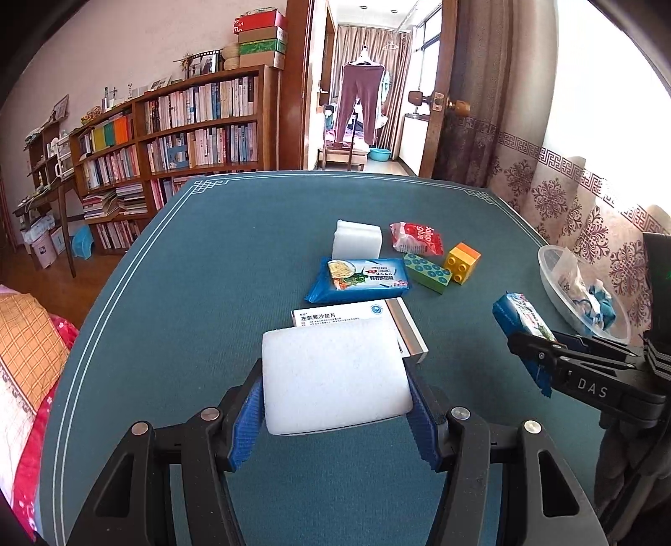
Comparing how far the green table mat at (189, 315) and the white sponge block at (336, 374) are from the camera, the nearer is the white sponge block.
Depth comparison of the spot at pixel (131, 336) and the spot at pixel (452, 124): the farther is the spot at pixel (452, 124).
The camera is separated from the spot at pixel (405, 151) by 350.7 cm.
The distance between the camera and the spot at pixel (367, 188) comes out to 47.7 cm.
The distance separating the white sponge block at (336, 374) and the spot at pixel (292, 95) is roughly 144.3 cm.
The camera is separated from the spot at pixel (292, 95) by 103.6 cm.
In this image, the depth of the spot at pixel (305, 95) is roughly 106.2 cm.
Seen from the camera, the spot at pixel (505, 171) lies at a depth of 69.2 cm.
